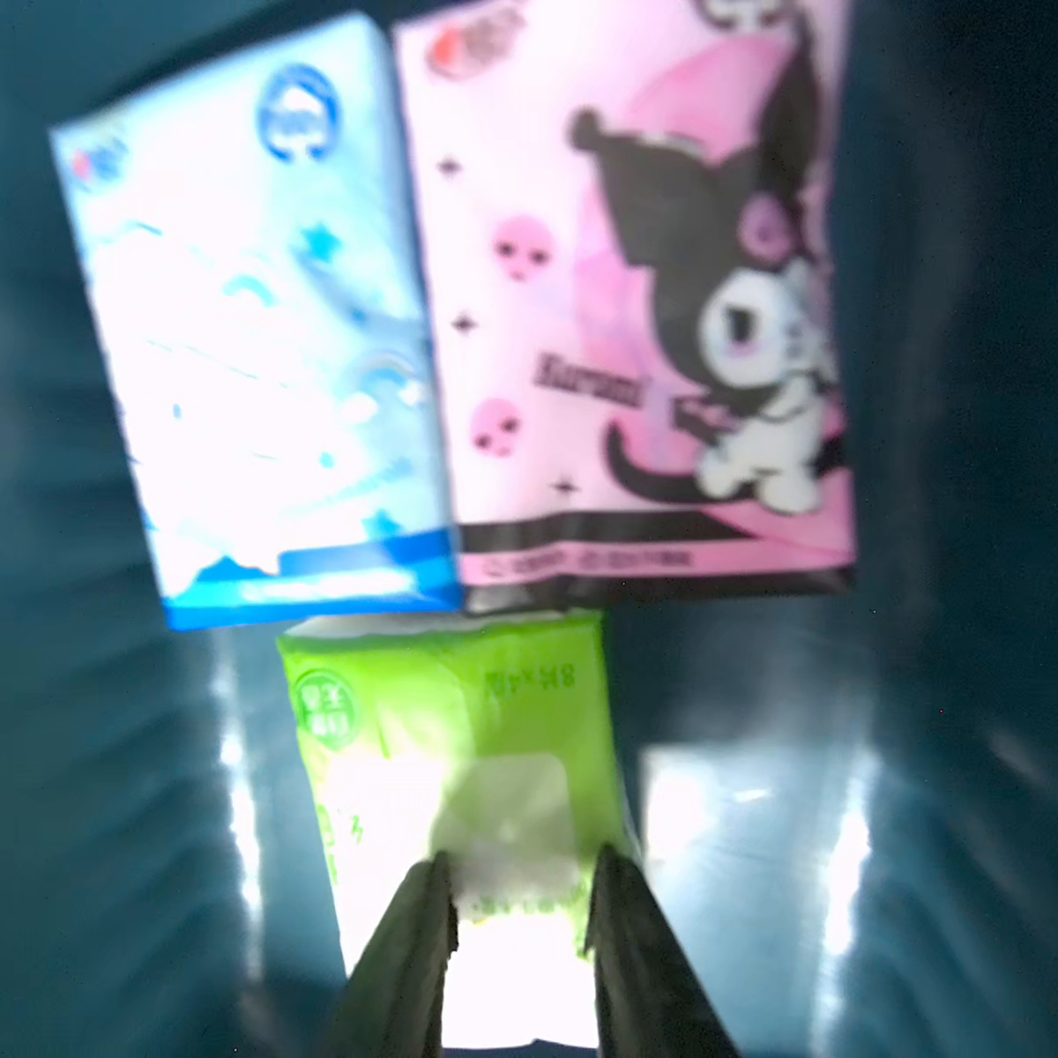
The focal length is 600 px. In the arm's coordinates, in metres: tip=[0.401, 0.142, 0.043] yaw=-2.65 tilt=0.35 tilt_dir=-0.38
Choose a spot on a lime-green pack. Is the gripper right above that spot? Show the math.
Lime-green pack: pixel (454, 733)
Where the gripper would land: (517, 882)
Gap right in the picture ≈ -0.010 m
Gap up in the picture ≈ 0.024 m
Picture right, in the arm's axes = (cos(yaw), sin(yaw)) = (cos(-2.65), sin(-2.65)) = (-0.882, -0.472)
Picture up, in the arm's axes = (-sin(yaw), cos(yaw)) = (0.472, -0.882)
Move = gap right × picture right + gap up × picture up = -0.010 × (-0.882, -0.472) + 0.024 × (0.472, -0.882) = (0.020, -0.016) m
Target = tip + move = (0.401, 0.142) + (0.020, -0.016) = (0.421, 0.126) m
Distance to move = √(0.020² + (-0.016)²) = 0.026 m
Lined up (within 0.02 m)? 0.026 ≥ 0.02, so no
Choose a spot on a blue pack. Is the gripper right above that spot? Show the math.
Blue pack: pixel (262, 347)
Where the gripper would land: (517, 882)
Gap right in the picture ≈ -0.037 m
Gap up in the picture ≈ 0.077 m
Picture right, in the arm's axes = (cos(yaw), sin(yaw)) = (cos(-2.65), sin(-2.65)) = (-0.882, -0.472)
Picture up, in the arm's axes = (-sin(yaw), cos(yaw)) = (0.472, -0.882)
Move = gap right × picture right + gap up × picture up = -0.037 × (-0.882, -0.472) + 0.077 × (0.472, -0.882) = (0.069, -0.050) m
Target = tip + move = (0.401, 0.142) + (0.069, -0.050) = (0.470, 0.092) m
Distance to move = √(0.069² + (-0.050)²) = 0.085 m
Lined up (within 0.02 m)? 0.085 ≥ 0.02, so no
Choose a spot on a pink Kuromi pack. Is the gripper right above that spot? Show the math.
Pink Kuromi pack: pixel (637, 302)
Where the gripper would land: (517, 882)
Gap right in the picture ≈ 0.015 m
Gap up in the picture ≈ 0.081 m
Picture right, in the arm's axes = (cos(yaw), sin(yaw)) = (cos(-2.65), sin(-2.65)) = (-0.882, -0.472)
Picture up, in the arm's axes = (-sin(yaw), cos(yaw)) = (0.472, -0.882)
Move = gap right × picture right + gap up × picture up = 0.015 × (-0.882, -0.472) + 0.081 × (0.472, -0.882) = (0.025, -0.079) m
Target = tip + move = (0.401, 0.142) + (0.025, -0.079) = (0.426, 0.063) m
Distance to move = √(0.025² + (-0.079)²) = 0.083 m
Lined up (within 0.02 m)? 0.083 ≥ 0.02, so no
